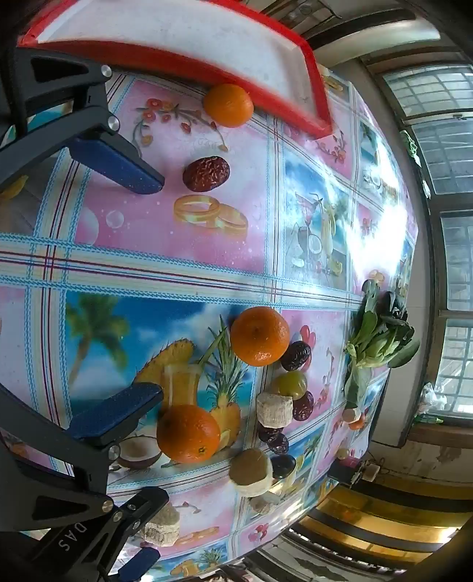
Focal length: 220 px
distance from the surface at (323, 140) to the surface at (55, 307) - 28.8 centimetres
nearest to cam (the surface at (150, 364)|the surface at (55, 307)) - the surface at (55, 307)
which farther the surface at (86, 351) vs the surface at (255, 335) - the surface at (255, 335)
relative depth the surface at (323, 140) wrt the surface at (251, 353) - 8.5 centimetres
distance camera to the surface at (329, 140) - 20.5 centimetres
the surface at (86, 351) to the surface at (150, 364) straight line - 3.4 centimetres
